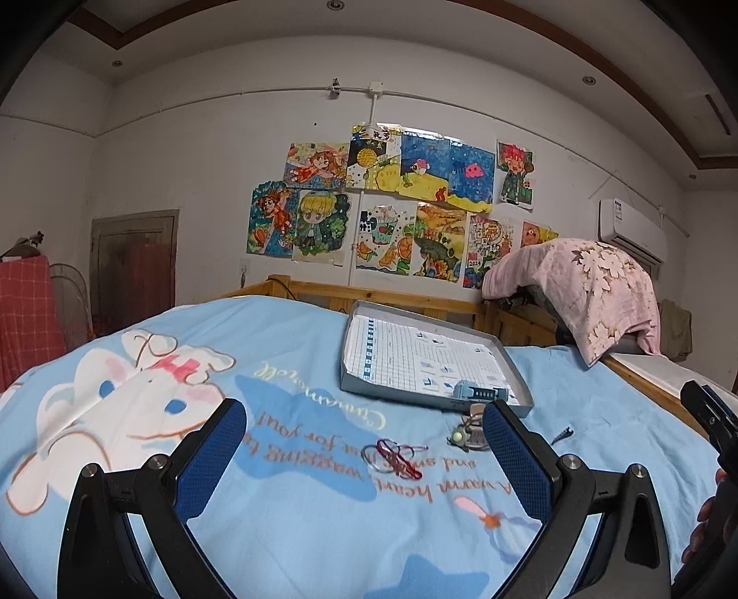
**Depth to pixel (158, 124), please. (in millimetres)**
1123 millimetres or so.

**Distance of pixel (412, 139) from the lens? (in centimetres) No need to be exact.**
I'd estimate 120 centimetres.

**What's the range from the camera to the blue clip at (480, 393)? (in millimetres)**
404 millimetres from the camera.

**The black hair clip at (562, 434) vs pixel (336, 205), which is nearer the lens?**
The black hair clip at (562, 434) is closer to the camera.

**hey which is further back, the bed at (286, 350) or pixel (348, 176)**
It would be pixel (348, 176).

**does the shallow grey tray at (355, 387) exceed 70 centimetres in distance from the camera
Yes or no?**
No

